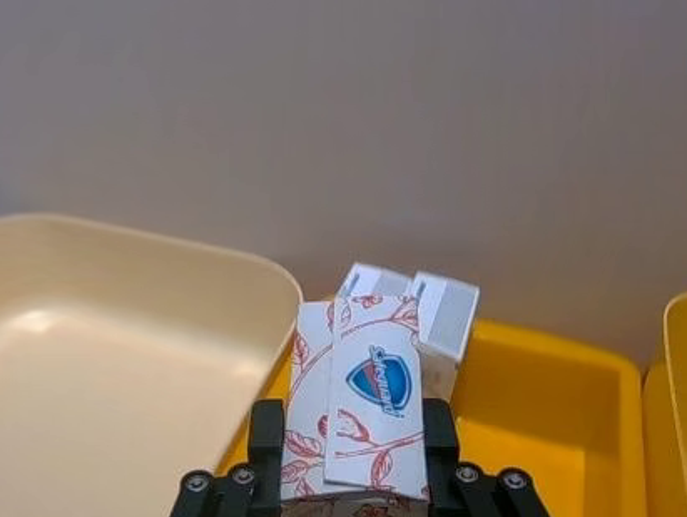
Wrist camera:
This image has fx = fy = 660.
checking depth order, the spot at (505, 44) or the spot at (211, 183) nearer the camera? spot at (505, 44)
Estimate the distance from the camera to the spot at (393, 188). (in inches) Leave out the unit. 14.2
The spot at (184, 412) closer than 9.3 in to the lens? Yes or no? no
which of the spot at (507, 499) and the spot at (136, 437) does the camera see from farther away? spot at (136, 437)
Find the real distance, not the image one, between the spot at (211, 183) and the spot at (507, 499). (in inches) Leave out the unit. 11.6
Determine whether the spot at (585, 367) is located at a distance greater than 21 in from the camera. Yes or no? no
